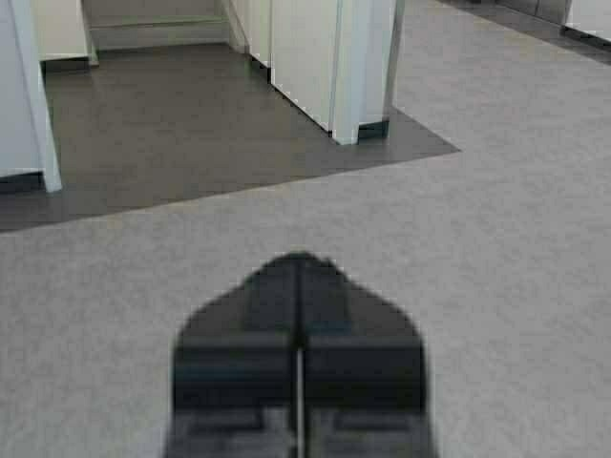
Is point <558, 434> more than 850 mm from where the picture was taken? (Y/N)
Y
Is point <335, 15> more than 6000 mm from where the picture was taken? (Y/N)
N
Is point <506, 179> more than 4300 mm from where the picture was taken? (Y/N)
N
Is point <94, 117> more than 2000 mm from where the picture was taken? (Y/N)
Y
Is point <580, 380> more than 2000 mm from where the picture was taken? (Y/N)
N
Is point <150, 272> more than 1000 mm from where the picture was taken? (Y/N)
Y
